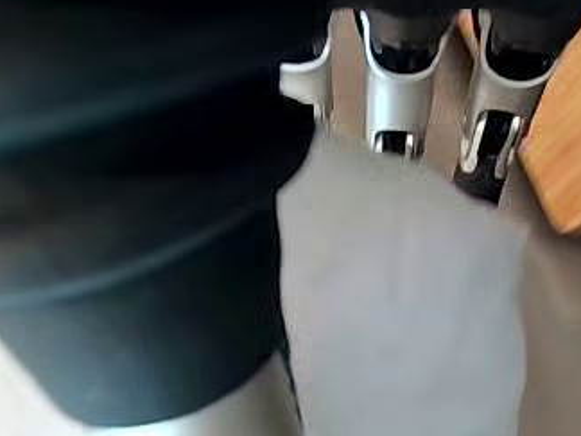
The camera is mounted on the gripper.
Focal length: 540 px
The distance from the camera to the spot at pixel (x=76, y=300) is 0.06 m.
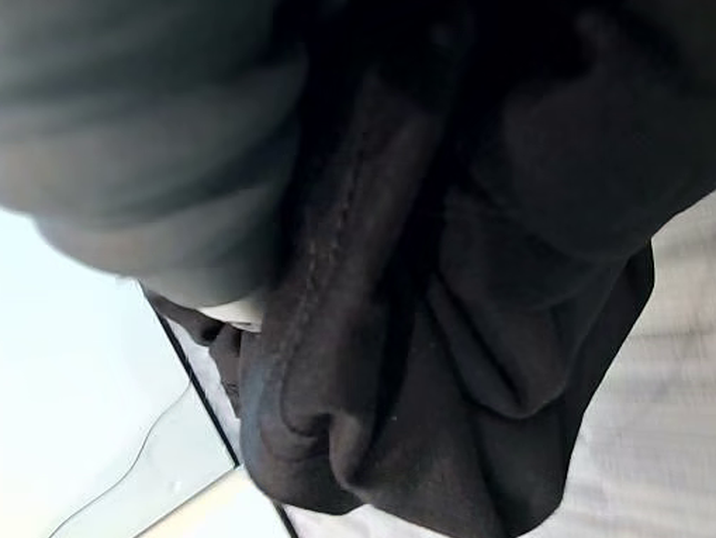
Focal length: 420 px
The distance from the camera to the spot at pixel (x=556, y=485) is 0.09 m.
